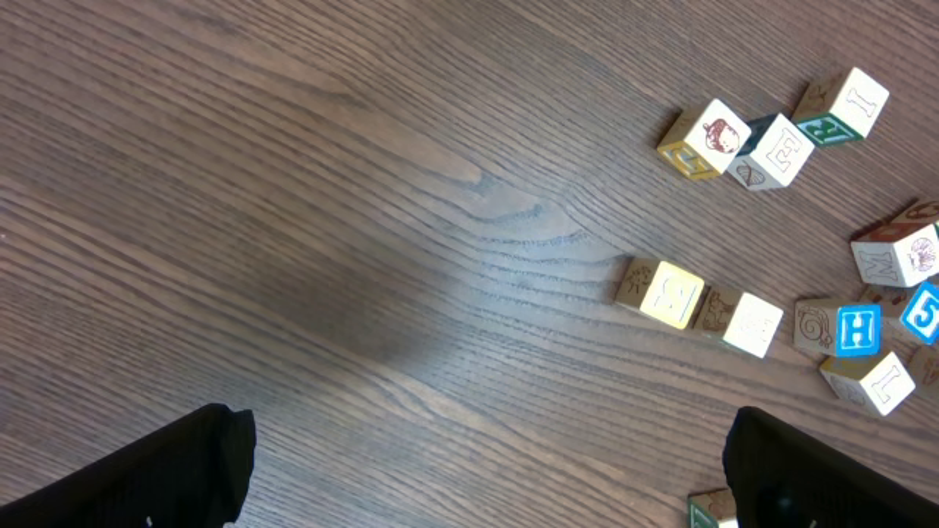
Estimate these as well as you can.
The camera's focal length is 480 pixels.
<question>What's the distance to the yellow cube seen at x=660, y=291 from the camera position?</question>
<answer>around 0.261 m</answer>
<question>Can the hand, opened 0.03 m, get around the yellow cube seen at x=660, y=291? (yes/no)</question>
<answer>no</answer>
